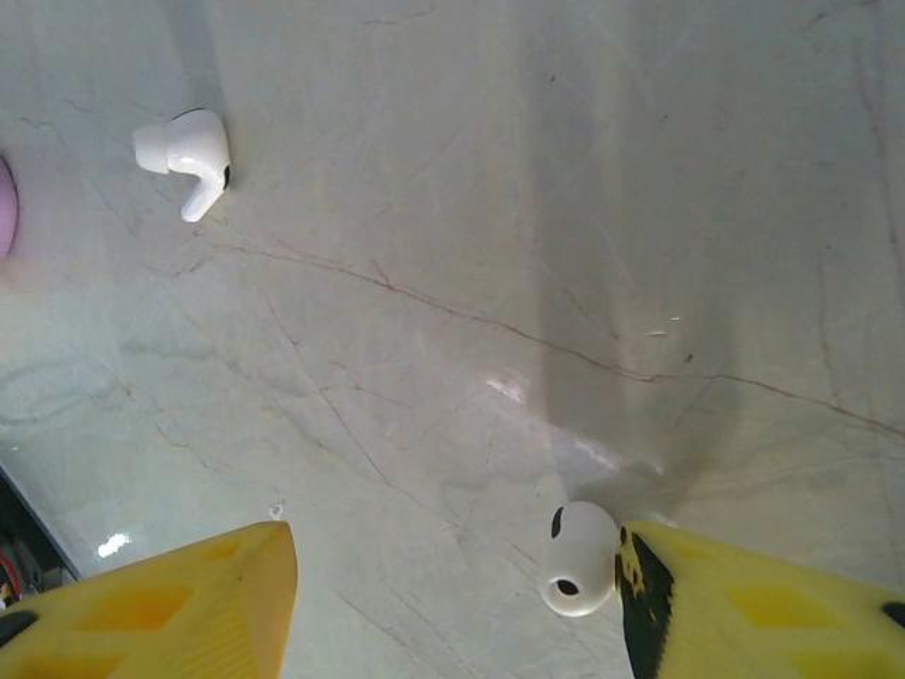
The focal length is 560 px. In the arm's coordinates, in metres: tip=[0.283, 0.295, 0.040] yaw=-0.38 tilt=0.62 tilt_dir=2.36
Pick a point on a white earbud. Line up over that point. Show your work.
White earbud: pixel (190, 144)
Going straight down, the gripper lands at: (530, 482)
Offset right in the picture ~ -0.088 m
Offset up in the picture ~ 0.072 m
Picture right, in the arm's axes = (cos(yaw), sin(yaw)) = (cos(-0.38), sin(-0.38)) = (0.929, -0.371)
Picture up, in the arm's axes = (-sin(yaw), cos(yaw)) = (0.371, 0.929)
Move = offset right * picture right + offset up * picture up = -0.088 * (0.929, -0.371) + 0.072 * (0.371, 0.929) = (-0.055, 0.100) m
Target = tip + move = (0.283, 0.295) + (-0.055, 0.100) = (0.228, 0.395) m
Length of the move = sqrt((-0.055)**2 + 0.100**2) = 0.114 m
Lined up already (within 0.02 m)? 0.114 >= 0.02, so no
